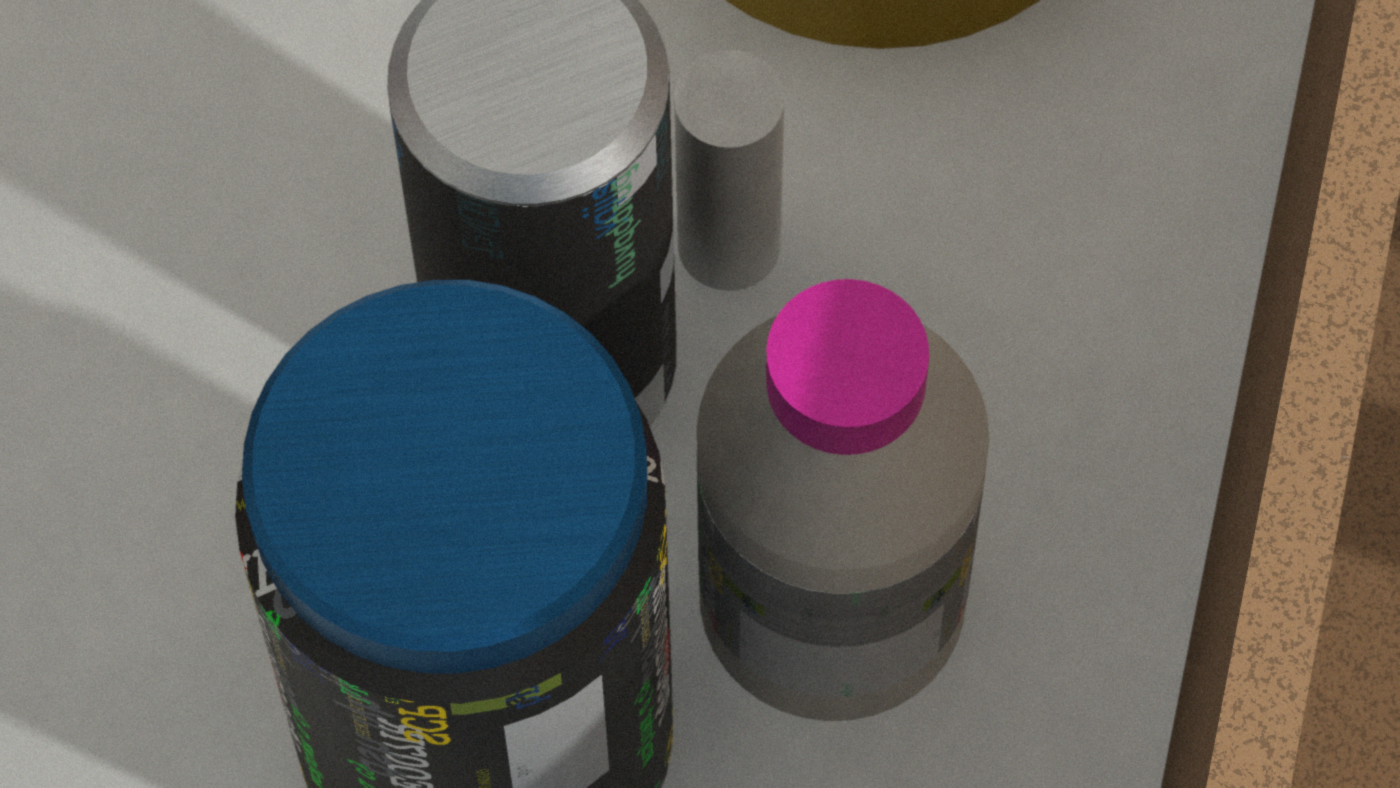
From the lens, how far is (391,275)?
0.916m

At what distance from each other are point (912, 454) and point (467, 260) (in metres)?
0.094

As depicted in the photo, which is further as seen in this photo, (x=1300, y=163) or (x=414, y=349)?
(x=1300, y=163)

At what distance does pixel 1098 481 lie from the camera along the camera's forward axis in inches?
35.23

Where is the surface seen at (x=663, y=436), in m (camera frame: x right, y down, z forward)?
(-0.008, 0.009, 0.900)

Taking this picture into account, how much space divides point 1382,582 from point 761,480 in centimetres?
16.2

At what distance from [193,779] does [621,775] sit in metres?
0.104

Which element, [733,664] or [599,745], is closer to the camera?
[599,745]

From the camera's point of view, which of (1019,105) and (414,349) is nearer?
(414,349)

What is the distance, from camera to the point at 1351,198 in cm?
67.6

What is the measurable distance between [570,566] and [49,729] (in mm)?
188

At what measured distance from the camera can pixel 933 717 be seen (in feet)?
2.865

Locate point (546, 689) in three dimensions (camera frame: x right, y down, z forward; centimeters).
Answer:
(-2.7, 5.2, 74.6)

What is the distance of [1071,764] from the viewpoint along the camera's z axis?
2.850 feet

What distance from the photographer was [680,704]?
875 millimetres

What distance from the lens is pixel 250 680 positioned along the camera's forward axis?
87.7 cm

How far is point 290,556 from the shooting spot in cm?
73.0
